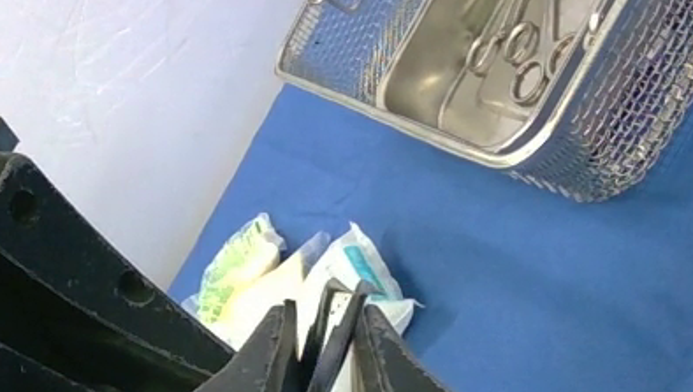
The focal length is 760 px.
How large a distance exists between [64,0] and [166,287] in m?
0.32

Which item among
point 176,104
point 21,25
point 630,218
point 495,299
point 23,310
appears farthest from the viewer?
point 176,104

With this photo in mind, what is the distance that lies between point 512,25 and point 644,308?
0.21 metres

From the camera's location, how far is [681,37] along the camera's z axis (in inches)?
12.19

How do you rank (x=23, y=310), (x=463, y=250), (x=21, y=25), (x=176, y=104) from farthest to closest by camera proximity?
(x=176, y=104), (x=21, y=25), (x=463, y=250), (x=23, y=310)

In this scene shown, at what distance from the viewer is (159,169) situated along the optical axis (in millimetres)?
826

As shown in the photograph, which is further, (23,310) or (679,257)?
(679,257)

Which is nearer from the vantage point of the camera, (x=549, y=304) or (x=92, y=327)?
(x=92, y=327)

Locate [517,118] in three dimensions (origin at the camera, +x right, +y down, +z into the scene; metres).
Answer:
(0.093, -0.042, 0.419)

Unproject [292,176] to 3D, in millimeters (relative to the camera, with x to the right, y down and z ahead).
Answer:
(-46, -16, 650)

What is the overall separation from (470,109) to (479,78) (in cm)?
2.3

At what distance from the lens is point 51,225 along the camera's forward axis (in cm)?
16.7

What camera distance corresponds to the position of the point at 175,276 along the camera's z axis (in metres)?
0.86

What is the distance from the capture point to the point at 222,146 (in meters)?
0.84

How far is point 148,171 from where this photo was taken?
82.3cm

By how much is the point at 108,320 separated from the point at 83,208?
67.6cm

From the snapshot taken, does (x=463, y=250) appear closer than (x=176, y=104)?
Yes

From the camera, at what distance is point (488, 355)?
0.36 meters

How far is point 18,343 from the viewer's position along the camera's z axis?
166 millimetres

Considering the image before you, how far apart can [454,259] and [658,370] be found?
14.7 cm

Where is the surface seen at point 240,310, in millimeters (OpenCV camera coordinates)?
(-80, 86, 564)

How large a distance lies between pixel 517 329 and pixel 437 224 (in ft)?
0.34

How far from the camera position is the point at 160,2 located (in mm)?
783
